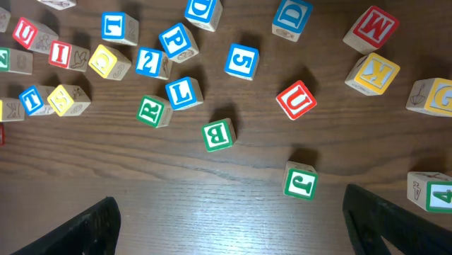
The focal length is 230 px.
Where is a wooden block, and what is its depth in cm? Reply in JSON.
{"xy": [176, 38], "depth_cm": 24.8}
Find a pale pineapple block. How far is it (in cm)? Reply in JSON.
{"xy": [11, 108], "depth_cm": 31.5}
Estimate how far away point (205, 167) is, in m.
0.289
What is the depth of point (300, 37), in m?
0.254
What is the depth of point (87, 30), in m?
0.303
